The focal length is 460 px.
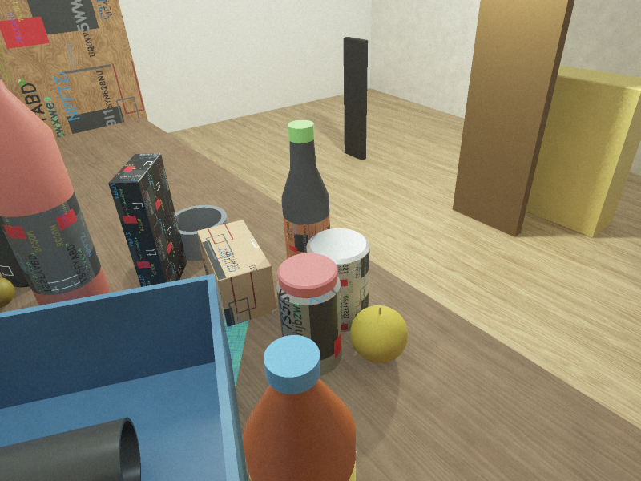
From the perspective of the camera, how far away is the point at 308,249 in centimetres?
53.1

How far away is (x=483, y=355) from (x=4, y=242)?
0.636 meters

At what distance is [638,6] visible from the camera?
7.464 feet

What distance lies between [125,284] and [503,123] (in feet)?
5.539

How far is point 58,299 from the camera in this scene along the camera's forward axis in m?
0.592

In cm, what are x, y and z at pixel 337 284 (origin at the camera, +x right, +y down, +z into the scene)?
(1.8, 4.5, 47.0)

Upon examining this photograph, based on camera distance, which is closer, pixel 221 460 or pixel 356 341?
pixel 221 460

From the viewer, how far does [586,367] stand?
141.8 centimetres

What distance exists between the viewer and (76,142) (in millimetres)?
1183

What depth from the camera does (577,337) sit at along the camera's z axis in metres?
1.523

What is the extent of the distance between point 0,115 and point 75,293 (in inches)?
9.05

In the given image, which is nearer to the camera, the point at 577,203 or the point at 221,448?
the point at 221,448

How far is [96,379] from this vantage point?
0.499 meters

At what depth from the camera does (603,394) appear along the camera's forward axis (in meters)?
1.334

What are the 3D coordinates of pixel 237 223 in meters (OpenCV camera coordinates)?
(-0.118, -0.024, 0.653)

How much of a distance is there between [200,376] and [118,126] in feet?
3.269

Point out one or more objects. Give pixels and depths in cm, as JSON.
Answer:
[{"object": "bottle", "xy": [303, 191], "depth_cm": 54.8}, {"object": "box", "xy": [238, 272], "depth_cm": 55.4}, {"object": "jar", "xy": [312, 304], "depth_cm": 44.8}]
